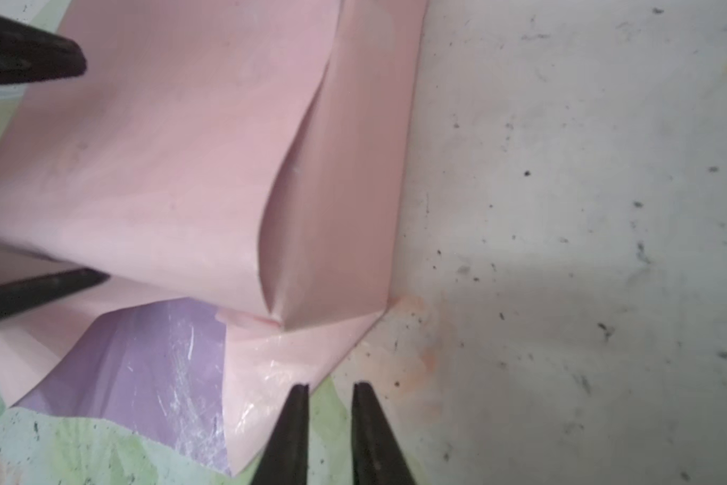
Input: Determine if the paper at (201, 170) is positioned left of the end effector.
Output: Yes
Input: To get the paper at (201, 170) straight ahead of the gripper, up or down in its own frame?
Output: Up
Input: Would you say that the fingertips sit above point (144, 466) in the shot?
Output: Yes
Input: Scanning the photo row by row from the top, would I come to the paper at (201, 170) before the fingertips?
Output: Yes
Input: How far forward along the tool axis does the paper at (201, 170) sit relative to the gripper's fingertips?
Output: 1.8 centimeters
